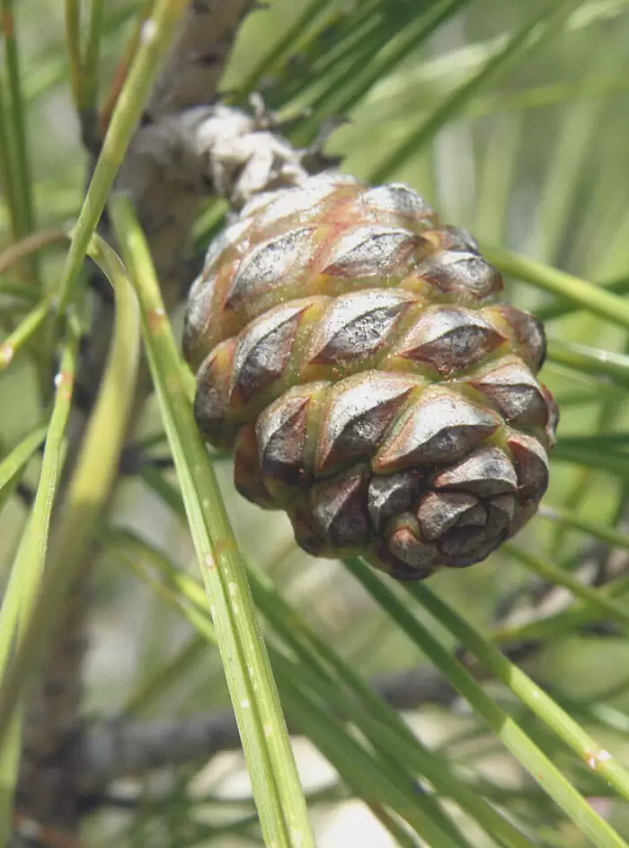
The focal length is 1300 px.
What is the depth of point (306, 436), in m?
0.137
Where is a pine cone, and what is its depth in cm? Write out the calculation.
Location: (371, 375)
Edges: (249, 203), (493, 548)
Span in the image = sqrt((493 - 249)^2 + (548 - 203)^2) = 423 px
Real span ≈ 4.5 cm
Distance from the camera = focal length * real span / span in the image = 1300 * 4.5 / 423 = 13.8 cm
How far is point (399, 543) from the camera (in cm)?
13.7
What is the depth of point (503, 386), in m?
0.137
